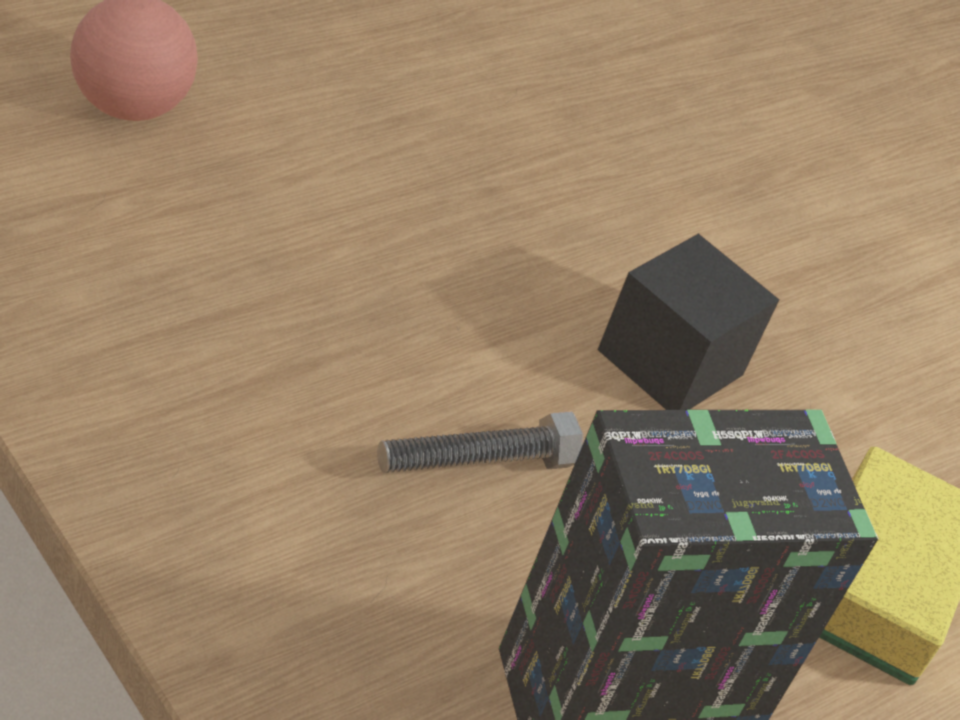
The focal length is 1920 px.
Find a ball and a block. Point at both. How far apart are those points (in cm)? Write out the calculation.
Ball: at (133, 58), depth ≈ 98.9 cm
Block: at (687, 324), depth ≈ 94.4 cm
Difference in the image plane ≈ 31.3 cm
Depth difference = 98.9 - 94.4 = 4.5 cm
Total distance = √(difference in the image plane² + depth difference²) = √(31.3² + 4.5²) = 31.6 cm
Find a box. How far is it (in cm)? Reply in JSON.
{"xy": [686, 567], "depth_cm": 71.2}
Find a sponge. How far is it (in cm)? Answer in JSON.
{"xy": [901, 569], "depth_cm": 89.1}
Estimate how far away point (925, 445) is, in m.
1.007
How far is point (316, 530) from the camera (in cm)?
87.1
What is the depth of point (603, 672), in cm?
75.4
